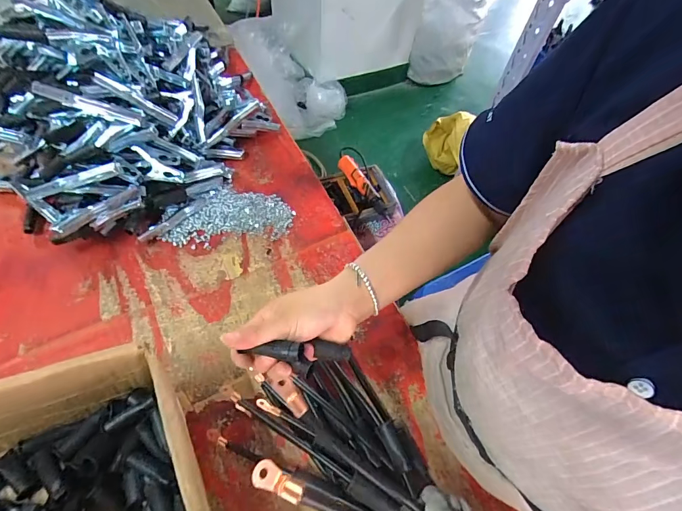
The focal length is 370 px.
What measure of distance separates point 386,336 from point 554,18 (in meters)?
1.144

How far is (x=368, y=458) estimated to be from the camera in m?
0.464

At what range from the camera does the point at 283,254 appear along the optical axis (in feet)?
2.240

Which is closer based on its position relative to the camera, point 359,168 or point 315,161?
point 359,168

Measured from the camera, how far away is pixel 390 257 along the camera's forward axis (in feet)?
1.226

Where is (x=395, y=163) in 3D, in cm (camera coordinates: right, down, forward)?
(30.1, -50.4, 203.5)

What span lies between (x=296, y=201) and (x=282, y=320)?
456 millimetres

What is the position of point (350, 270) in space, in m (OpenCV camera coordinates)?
(0.009, 0.015, 0.369)

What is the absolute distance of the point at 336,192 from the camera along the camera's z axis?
1135 mm

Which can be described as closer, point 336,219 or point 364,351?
point 364,351

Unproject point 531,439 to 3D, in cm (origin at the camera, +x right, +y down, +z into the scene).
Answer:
(12.7, 12.3, 24.7)

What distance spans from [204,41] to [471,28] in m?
1.995

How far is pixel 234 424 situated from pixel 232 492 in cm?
8.2

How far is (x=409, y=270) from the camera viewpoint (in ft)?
1.275

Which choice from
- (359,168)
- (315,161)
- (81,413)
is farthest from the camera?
(315,161)

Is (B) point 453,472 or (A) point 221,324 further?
(A) point 221,324

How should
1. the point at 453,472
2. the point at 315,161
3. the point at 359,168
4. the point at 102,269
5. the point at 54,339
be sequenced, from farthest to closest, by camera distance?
the point at 315,161 > the point at 359,168 > the point at 102,269 > the point at 54,339 > the point at 453,472

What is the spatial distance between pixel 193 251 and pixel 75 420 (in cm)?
30.3

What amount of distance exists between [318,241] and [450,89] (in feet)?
7.790

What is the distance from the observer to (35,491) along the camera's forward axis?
16.52 inches

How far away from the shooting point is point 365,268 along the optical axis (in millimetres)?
362

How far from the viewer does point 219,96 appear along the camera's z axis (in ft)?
2.633

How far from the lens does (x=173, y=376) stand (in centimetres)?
54.6
